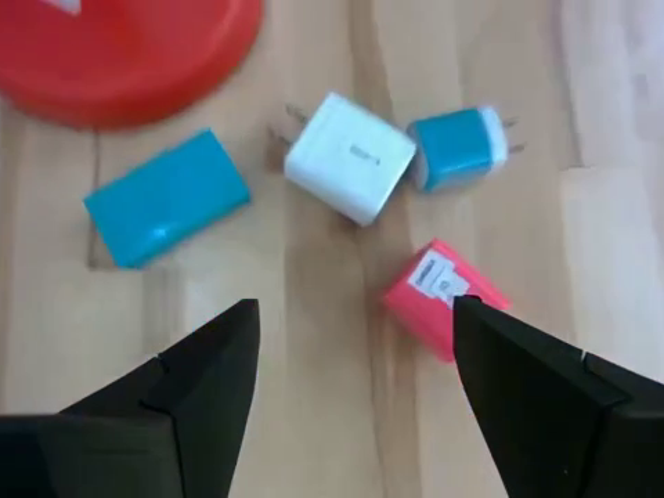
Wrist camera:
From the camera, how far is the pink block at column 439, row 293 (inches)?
7.3in, roughly.

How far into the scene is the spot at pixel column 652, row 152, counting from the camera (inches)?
The depth is 9.5in.

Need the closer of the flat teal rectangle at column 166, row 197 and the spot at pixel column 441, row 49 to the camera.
Should be the flat teal rectangle at column 166, row 197.

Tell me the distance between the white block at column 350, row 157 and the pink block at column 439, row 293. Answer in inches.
They're about 2.7in apart.

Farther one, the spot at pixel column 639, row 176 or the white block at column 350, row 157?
The spot at pixel column 639, row 176 is further away.

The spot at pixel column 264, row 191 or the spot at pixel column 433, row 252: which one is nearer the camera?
It looks like the spot at pixel column 433, row 252 is nearer.

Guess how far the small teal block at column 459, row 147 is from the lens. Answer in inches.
Its depth is about 7.8in.

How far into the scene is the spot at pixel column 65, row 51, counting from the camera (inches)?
Looks like 7.5in.

